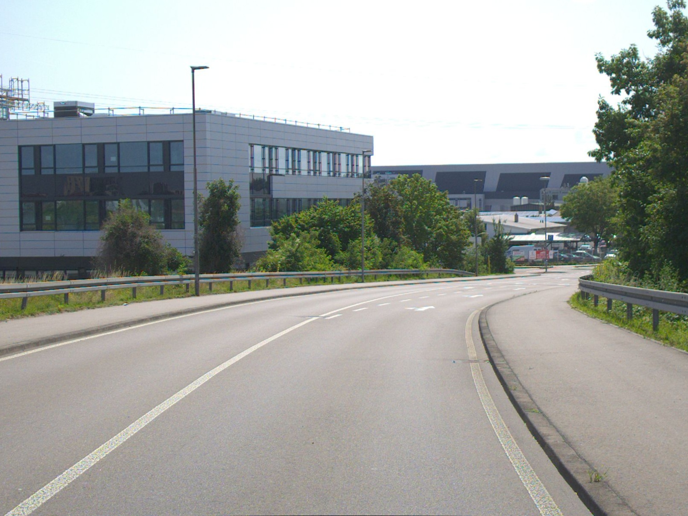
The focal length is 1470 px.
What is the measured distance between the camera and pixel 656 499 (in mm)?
8394

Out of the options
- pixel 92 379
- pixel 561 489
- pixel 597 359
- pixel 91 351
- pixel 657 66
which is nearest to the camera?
pixel 561 489

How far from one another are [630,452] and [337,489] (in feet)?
7.60

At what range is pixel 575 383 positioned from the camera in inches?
615

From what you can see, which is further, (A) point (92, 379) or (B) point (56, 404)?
(A) point (92, 379)

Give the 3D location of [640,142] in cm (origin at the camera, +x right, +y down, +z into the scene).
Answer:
(1015, -392, 5041)

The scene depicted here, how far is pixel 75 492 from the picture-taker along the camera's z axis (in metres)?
9.01

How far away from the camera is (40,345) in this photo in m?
22.1

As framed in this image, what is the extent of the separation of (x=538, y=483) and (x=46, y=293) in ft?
81.8

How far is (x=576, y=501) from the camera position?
29.1 ft

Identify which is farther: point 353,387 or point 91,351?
point 91,351

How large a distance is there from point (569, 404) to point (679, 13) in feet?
138

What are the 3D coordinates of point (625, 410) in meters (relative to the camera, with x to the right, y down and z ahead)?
(2.48, 1.33, 12.98)

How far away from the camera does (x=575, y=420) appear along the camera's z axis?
1227cm

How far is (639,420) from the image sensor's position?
12157 millimetres

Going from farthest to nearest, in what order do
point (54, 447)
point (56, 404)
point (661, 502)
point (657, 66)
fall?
point (657, 66) > point (56, 404) > point (54, 447) > point (661, 502)

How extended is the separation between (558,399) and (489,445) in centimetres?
281

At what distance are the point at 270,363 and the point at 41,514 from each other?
11.3m

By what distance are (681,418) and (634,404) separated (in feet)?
4.15

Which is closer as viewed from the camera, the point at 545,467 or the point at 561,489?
the point at 561,489

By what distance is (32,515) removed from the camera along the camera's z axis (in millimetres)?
8287

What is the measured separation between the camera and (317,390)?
1575 centimetres

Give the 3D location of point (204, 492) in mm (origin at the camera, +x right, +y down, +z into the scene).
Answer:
(-846, 1415, 8970)
